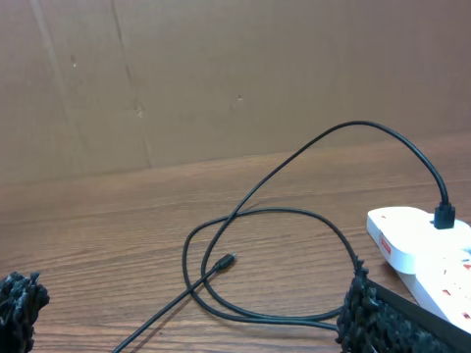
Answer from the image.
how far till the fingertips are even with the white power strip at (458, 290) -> About 4.8 inches.
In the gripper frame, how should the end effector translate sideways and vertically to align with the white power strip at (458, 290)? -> Right by 8.4 inches and down by 4.7 inches.
